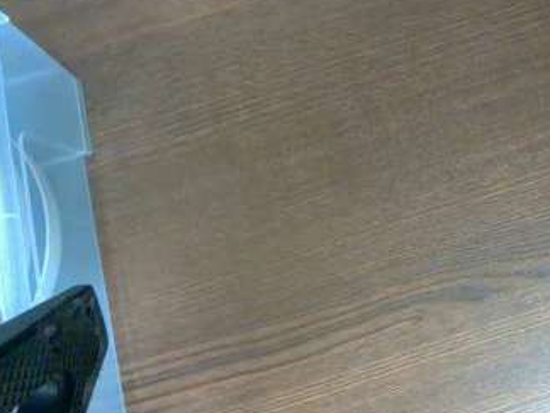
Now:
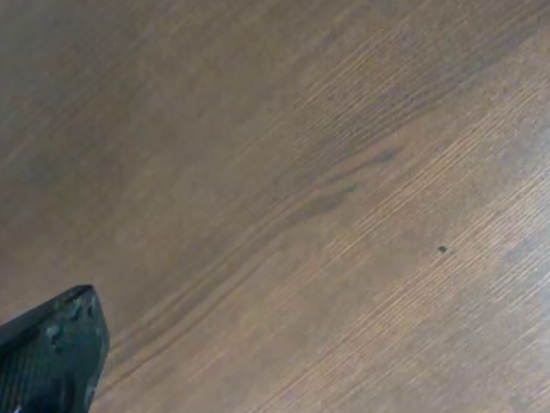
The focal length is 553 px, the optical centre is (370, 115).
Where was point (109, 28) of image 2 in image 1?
[334, 60]
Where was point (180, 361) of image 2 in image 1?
[276, 387]
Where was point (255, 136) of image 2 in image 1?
[428, 207]
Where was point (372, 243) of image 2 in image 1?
[499, 349]
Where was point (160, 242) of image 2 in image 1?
[303, 266]
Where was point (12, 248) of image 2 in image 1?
[164, 215]
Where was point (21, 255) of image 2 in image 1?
[169, 224]
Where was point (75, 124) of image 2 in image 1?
[269, 129]
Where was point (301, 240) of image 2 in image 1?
[435, 318]
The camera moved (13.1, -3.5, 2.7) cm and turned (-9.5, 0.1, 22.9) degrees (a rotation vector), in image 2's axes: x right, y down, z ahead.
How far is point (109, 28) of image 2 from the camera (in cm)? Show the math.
Match in image 1: (334, 60)
Lens distortion: small
Without the rotation = (334, 60) rotated by (9.5, -0.1, -22.9) degrees = (294, -13)
Shift in x = 294 - 109 = 185 px
Pixels from centre = 294 - 370 = -76 px
Depth = (focal length * move right - pixels from centre * move ahead) / shift = (553 * 13.1 - (-76) * 2.7) / 185 = (7244.3 - (-205.2)) / 185 = 7449.5 / 185 = 40.3 cm
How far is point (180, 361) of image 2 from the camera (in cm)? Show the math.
Match in image 1: (276, 387)
Lens distortion: small
Without the rotation = (276, 387) rotated by (9.5, -0.1, -22.9) degrees = (370, 297)
Shift in x = 370 - 180 = 190 px
Pixels from centre = 370 - 370 = 0 px
Depth = (focal length * move right - pixels from centre * move ahead) / shift = (553 * 13.1 - 0 * 2.7) / 190 = (7244.3 - 0) / 190 = 7244.3 / 190 = 38.1 cm
